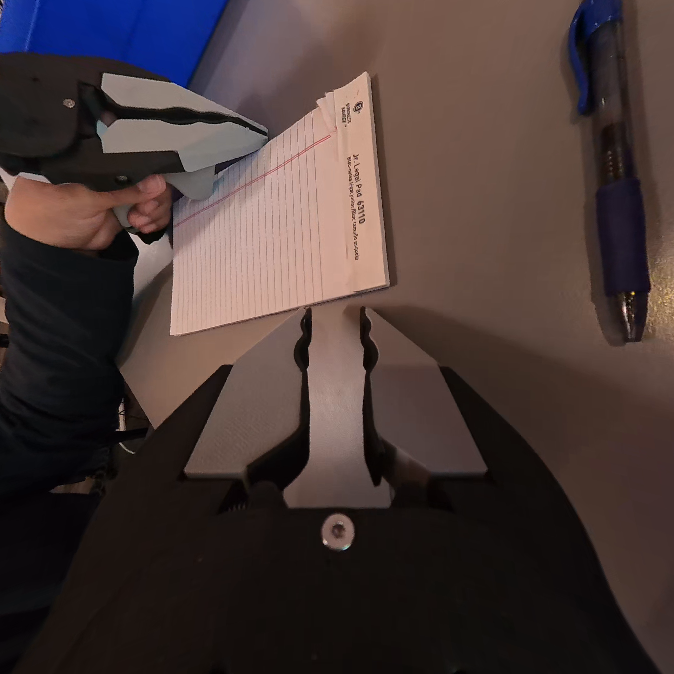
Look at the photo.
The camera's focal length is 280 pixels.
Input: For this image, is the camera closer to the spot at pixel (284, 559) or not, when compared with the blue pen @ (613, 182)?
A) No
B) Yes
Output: B
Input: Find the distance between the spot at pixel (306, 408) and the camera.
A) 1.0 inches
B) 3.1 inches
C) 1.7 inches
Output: B
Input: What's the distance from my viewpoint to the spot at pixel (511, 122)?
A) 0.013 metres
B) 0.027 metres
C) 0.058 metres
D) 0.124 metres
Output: D
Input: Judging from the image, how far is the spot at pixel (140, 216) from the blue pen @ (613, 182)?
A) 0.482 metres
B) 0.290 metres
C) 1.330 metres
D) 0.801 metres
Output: B
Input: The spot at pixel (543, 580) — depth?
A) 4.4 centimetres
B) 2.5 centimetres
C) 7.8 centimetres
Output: A
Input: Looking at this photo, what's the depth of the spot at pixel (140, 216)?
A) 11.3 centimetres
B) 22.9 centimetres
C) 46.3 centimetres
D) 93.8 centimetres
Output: B
